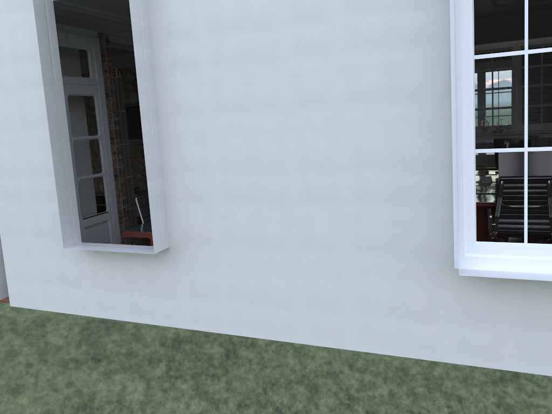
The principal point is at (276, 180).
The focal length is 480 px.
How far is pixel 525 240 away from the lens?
9.23ft

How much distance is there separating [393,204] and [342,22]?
1244mm

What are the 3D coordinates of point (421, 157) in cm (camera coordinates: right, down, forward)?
(93, -15, 307)

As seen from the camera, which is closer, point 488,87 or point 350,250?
point 350,250

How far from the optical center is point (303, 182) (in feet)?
11.1

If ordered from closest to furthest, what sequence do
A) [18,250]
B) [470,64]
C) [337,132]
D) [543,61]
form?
[470,64] → [337,132] → [18,250] → [543,61]

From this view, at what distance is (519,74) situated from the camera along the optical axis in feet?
25.9

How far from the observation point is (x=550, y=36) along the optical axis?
25.2 feet

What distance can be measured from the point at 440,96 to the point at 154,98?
214cm

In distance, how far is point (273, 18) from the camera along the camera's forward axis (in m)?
3.31

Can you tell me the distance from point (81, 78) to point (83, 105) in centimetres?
57

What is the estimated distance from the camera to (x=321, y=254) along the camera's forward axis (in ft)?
11.2

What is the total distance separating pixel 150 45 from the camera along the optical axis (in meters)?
3.72

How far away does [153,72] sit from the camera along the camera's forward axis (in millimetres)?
3746

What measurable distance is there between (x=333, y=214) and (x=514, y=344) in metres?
1.39

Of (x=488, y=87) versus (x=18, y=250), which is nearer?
(x=18, y=250)

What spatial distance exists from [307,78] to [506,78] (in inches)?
239

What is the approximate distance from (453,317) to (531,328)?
1.49 ft

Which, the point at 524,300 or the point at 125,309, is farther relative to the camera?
the point at 125,309

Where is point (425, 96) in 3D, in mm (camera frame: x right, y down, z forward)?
(938, -526, 3004)

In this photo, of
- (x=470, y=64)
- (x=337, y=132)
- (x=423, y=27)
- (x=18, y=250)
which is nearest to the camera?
(x=470, y=64)

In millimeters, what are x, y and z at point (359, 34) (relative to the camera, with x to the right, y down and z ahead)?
(542, -947, 3105)

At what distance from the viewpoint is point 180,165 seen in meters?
3.78
